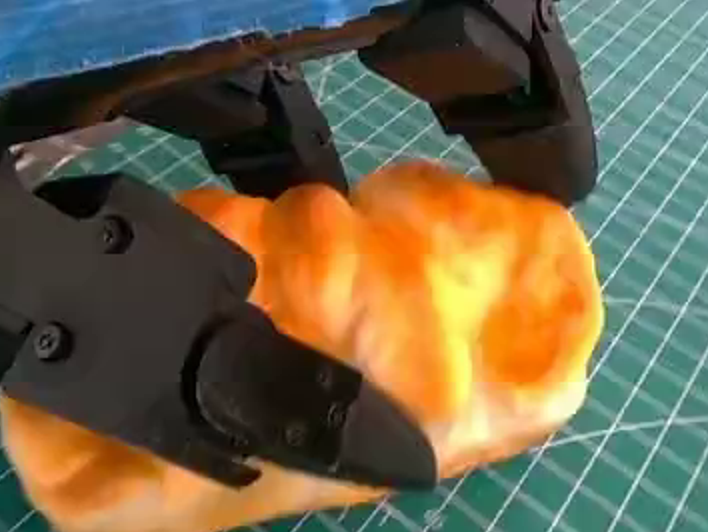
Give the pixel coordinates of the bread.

(x=419, y=311)

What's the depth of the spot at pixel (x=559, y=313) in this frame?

about 13.8 cm

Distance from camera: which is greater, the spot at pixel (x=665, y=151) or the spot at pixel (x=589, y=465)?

the spot at pixel (x=665, y=151)

